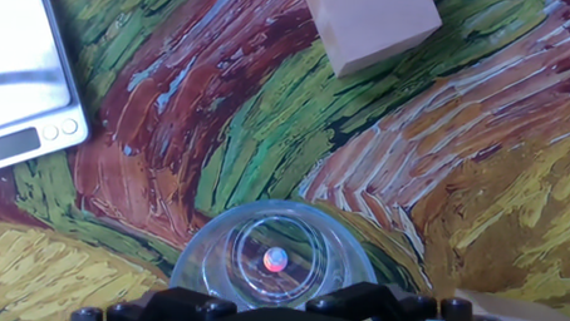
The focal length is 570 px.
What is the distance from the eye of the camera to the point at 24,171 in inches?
14.55

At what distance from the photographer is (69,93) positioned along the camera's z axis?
0.358 metres

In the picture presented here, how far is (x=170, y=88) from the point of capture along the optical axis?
0.369 metres

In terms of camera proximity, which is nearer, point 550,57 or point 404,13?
point 404,13

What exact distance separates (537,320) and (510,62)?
6.30 inches

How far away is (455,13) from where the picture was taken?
36.8cm

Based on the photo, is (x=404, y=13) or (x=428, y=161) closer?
(x=404, y=13)

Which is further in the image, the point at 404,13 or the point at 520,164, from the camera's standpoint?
the point at 520,164

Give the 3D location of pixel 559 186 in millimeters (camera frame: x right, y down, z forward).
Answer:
(176, 16, 369)

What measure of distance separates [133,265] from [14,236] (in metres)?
0.079

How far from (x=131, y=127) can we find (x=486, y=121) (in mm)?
231

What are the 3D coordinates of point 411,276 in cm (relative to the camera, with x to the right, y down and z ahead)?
(8.1, 7.4, 36.9)

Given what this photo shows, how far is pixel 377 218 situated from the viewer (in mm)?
369

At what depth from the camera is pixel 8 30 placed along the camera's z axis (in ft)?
1.174

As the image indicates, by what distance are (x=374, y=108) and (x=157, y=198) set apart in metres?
0.153

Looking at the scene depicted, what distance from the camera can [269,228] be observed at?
0.367 meters

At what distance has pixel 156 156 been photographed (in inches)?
14.53

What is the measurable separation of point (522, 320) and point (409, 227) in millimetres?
86

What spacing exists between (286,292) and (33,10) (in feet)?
0.795

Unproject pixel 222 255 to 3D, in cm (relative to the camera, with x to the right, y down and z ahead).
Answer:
(-3.9, 6.0, 36.3)

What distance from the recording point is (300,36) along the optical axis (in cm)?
36.9
